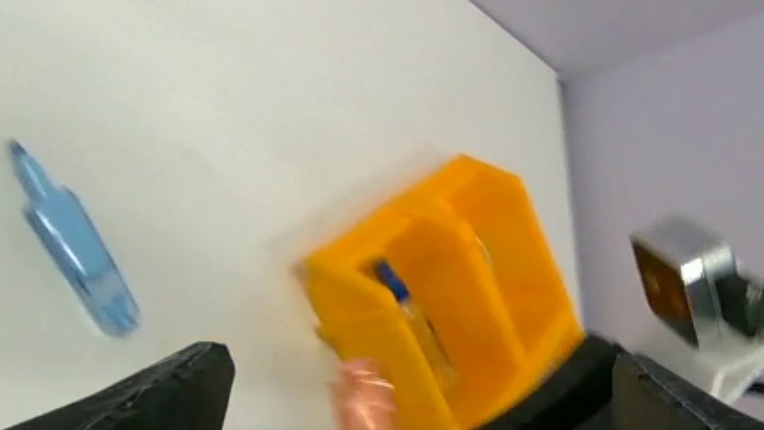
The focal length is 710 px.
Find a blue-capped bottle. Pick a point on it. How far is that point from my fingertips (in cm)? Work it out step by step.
Where the fingertips would meet: pixel (417, 364), depth ≈ 14.9 cm
Blue-capped bottle: pixel (55, 214), depth ≈ 37.2 cm
Forward = object depth − fingertip depth = 37.2 − 14.9 = 22.3 cm
Right of the fingertips ≈ -20.1 cm
Down from the fingertips ≈ -5.4 cm
Straight-line distance = √(forward² + right² + down²) = √(22.3² + (-20.1)² + (-5.4)²) = 30.5 cm
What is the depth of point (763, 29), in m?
0.853
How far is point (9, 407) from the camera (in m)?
0.347
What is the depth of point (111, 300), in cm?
39.0
